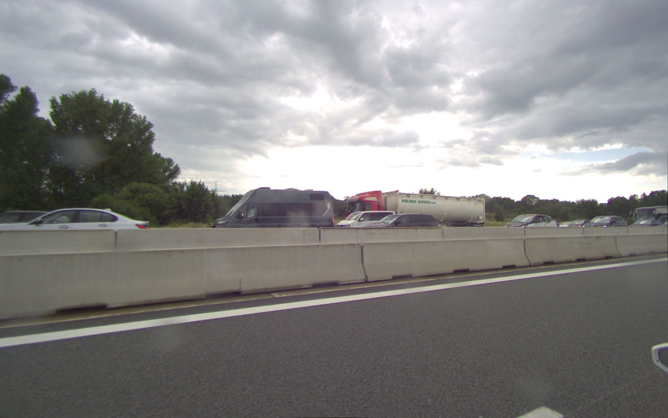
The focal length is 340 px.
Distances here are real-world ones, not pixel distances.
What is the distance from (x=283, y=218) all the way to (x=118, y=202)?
51.7 m

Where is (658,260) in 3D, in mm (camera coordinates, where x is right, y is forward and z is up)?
(10751, 11426, -1576)

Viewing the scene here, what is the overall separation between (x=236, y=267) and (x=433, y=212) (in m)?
29.8

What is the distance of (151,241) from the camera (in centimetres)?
943

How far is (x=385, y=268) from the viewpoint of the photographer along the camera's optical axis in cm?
785

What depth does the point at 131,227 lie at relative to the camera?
30.1ft

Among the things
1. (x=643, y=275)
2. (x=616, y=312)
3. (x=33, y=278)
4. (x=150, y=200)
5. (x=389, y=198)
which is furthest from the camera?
(x=150, y=200)

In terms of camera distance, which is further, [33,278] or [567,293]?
[567,293]

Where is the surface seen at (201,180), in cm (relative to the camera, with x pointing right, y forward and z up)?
(-2366, 6016, 523)

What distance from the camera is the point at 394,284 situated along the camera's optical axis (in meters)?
7.21

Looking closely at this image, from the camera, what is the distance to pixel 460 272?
9.06m

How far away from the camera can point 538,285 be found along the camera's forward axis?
7.23 meters

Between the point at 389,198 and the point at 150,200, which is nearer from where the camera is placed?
the point at 389,198

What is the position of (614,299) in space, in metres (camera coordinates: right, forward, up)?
(4.98, 6.13, -1.51)

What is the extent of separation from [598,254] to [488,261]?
629cm

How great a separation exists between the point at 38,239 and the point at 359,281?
25.4 feet

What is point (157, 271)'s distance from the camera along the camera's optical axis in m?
5.58

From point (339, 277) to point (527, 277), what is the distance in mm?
4649

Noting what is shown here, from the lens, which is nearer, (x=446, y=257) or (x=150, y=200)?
(x=446, y=257)

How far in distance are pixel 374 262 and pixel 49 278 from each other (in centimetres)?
573

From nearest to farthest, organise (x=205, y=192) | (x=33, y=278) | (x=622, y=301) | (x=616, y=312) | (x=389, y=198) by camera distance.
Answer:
1. (x=33, y=278)
2. (x=616, y=312)
3. (x=622, y=301)
4. (x=389, y=198)
5. (x=205, y=192)

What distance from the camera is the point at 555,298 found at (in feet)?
20.4

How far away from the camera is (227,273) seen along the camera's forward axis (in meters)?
6.15
